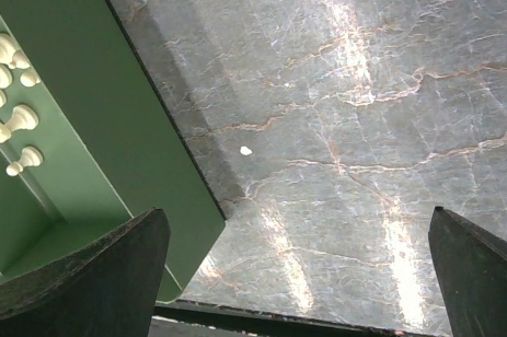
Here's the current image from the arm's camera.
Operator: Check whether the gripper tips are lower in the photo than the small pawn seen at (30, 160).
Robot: Yes.
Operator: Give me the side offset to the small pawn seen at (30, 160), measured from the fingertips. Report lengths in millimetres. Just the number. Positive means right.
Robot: -199
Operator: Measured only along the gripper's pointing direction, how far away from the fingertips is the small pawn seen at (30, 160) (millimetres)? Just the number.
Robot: 142
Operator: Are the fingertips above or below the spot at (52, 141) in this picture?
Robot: Below.
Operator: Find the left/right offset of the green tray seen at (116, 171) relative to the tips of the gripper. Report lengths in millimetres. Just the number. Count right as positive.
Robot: -92
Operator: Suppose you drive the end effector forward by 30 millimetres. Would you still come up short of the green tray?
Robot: Yes.
